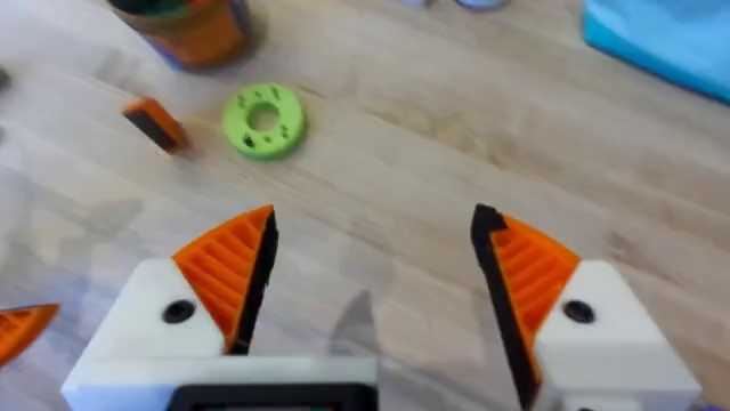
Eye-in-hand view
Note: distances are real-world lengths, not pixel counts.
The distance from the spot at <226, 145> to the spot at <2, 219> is 25.1 centimetres.
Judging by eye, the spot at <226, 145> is 47.1 centimetres from the camera.
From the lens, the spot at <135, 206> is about 45.2 centimetres away.
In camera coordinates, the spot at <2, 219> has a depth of 45.2 centimetres.
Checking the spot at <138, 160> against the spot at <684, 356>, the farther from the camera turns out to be the spot at <138, 160>.
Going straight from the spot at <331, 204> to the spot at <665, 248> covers 34.2 centimetres.
